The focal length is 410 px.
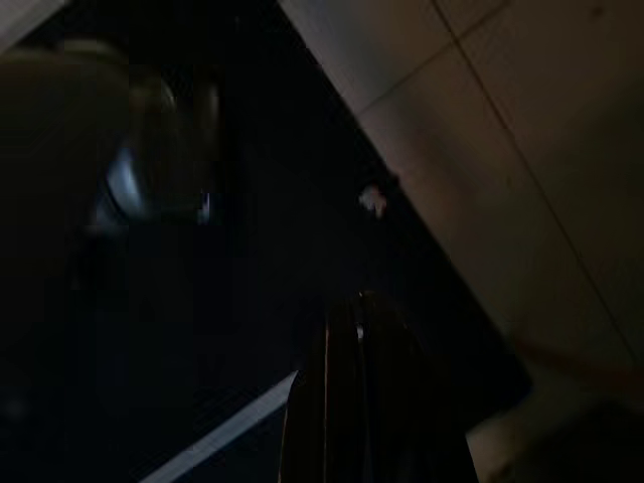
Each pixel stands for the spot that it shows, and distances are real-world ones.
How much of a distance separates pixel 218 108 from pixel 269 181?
11.5 centimetres

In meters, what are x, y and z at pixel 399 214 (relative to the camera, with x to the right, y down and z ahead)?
(0.114, -0.032, 0.606)

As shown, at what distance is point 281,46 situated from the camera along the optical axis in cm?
53.6

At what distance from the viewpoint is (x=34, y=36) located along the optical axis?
0.509 metres

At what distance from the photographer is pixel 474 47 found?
0.585 metres

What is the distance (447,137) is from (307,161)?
0.213m

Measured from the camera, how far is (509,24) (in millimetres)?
584

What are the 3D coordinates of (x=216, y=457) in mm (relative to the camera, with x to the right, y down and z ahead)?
(-174, 362, 663)

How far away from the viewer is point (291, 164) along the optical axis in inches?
22.17

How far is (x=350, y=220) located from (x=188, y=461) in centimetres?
47.3

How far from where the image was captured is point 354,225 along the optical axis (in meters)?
0.596

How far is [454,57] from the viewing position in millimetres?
585

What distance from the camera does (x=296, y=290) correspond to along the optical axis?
600 millimetres

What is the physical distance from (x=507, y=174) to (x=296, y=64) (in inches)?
14.19

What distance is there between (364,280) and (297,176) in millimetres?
185

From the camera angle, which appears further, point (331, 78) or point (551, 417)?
point (551, 417)

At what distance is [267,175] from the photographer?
0.559 metres

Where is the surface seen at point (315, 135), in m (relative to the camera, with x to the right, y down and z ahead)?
(-0.011, -0.140, 0.564)

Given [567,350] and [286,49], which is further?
[567,350]

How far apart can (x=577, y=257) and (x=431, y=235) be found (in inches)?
11.32
